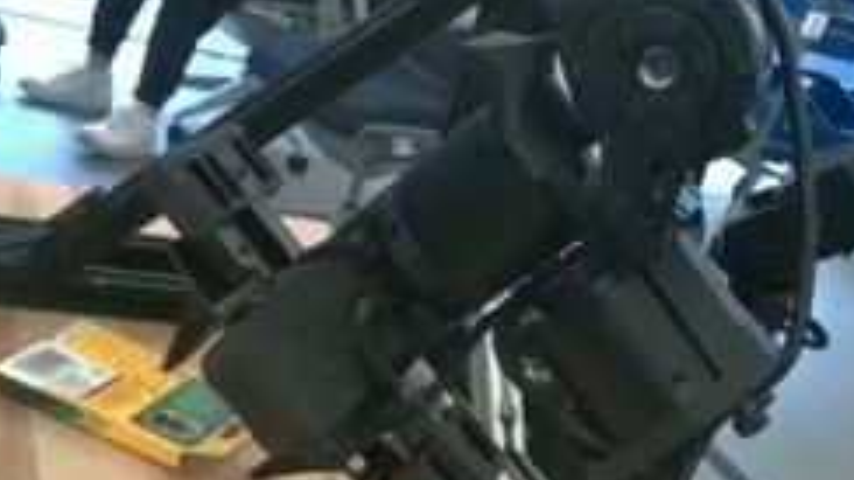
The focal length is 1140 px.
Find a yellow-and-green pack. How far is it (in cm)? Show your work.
Pixel: (85, 373)
Edges: (25, 348), (242, 444)
Apparent size = √((242 - 25)² + (444 - 348)²) = 237 px
Actual size ≈ 11.4 cm
Depth = focal length × actual size / apparent size = 1140 × 11.4 / 237 = 54.8 cm
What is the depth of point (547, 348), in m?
0.388
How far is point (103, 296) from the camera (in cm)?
59.8
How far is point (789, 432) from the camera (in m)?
2.870
